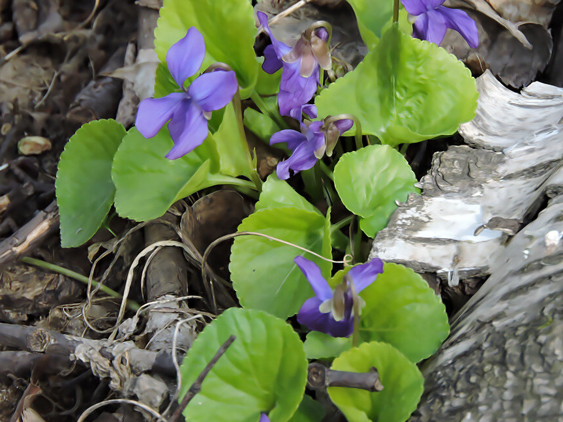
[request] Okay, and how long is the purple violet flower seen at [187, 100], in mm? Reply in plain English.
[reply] Tip to tip, the purple violet flower seen at [187, 100] measures about 20 mm.
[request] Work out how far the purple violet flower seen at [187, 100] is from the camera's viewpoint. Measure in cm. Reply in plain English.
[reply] From where the picture was taken, the purple violet flower seen at [187, 100] is about 12.0 cm away.
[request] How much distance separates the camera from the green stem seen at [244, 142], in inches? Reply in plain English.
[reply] The depth of the green stem seen at [244, 142] is 5.4 in.
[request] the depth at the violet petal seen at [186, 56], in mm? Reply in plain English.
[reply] The distance between the lens and the violet petal seen at [186, 56] is 118 mm.
